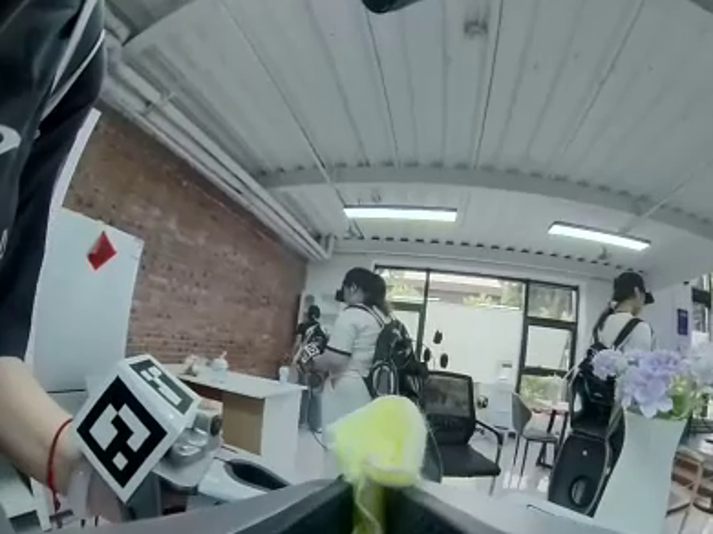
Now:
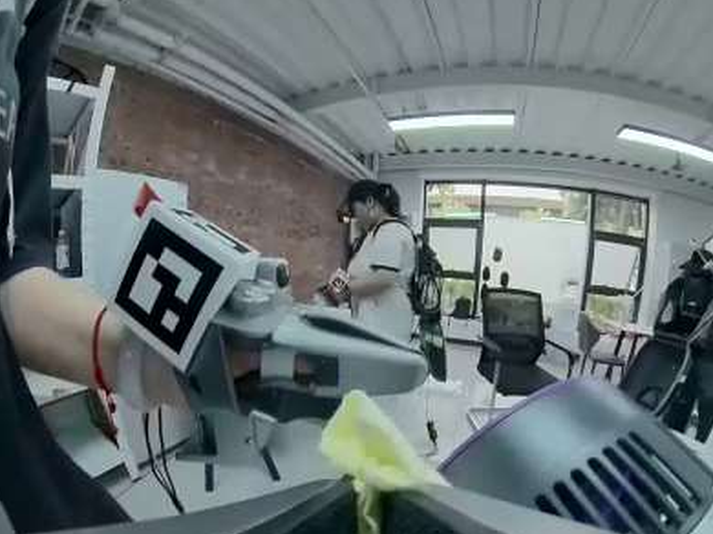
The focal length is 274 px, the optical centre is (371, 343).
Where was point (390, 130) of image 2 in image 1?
[345, 216]
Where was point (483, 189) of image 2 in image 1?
[427, 276]
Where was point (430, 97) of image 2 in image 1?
[384, 191]
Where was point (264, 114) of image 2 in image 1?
[231, 184]
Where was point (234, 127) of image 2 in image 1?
[202, 191]
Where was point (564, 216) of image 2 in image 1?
[502, 302]
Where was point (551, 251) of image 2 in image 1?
[487, 335]
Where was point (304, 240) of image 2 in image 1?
[253, 308]
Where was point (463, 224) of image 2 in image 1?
[408, 307]
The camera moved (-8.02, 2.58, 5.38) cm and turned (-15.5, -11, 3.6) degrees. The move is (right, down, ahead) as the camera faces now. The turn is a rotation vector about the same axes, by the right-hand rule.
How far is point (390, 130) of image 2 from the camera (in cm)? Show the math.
In image 1: (345, 216)
Lens distortion: too large to triangulate
Depth: about 298.6 cm
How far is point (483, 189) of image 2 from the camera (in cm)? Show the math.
In image 1: (427, 276)
Lens distortion: too large to triangulate
Depth: about 363.7 cm
